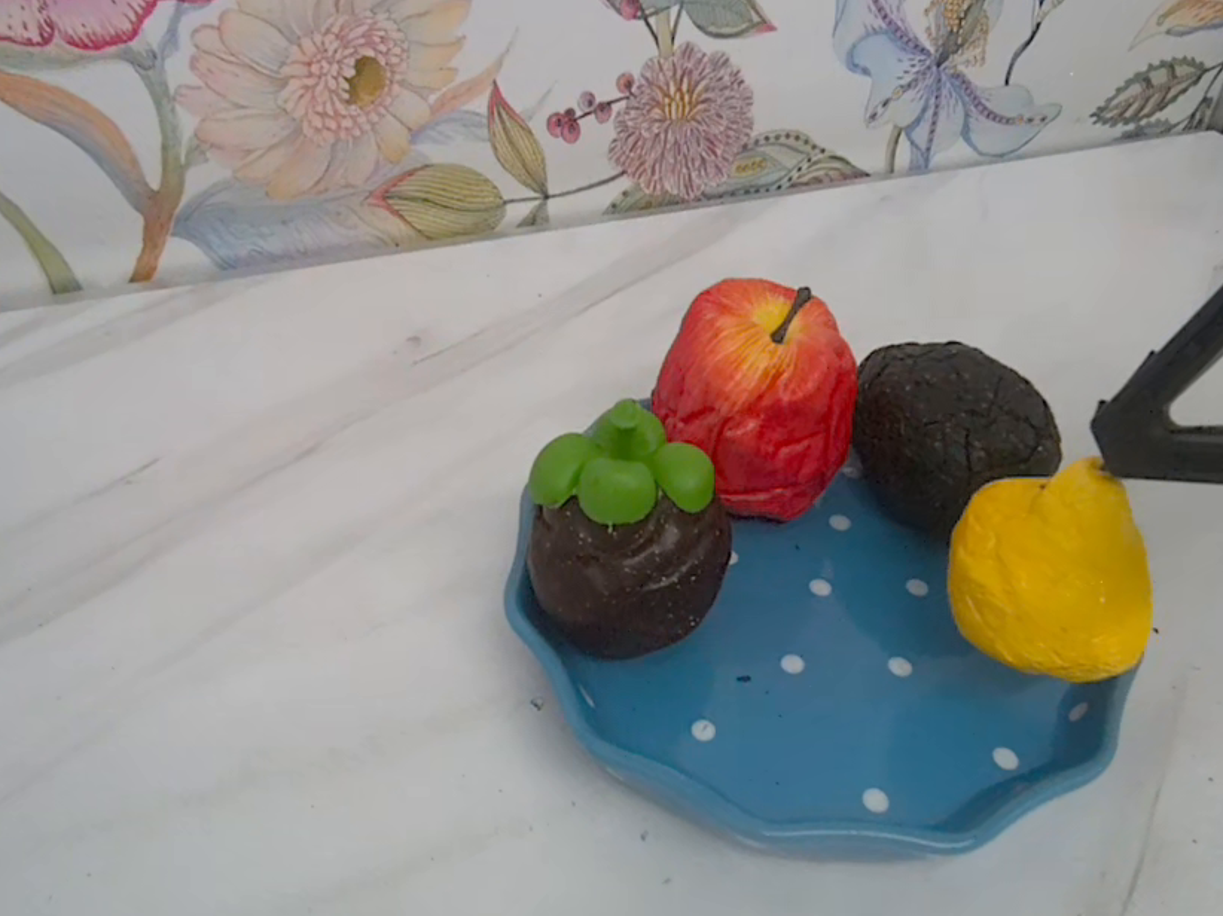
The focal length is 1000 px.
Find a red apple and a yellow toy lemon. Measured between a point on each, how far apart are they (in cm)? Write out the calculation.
Red apple: pixel (756, 385), depth: about 30.1 cm
Yellow toy lemon: pixel (1043, 540), depth: about 26.8 cm
Gap in the image plane: about 8.6 cm
Depth gap = 30.1 - 26.8 = 3.3 cm
Distance = sqrt(gap in the image plane^2 + depth gap^2) = sqrt(8.6^2 + 3.3^2) = 9.2 cm
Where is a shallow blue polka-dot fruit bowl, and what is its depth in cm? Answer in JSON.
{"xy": [826, 726], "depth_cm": 28.5}
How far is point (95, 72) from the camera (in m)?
0.43
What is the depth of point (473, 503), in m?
0.36
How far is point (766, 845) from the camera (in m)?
0.27
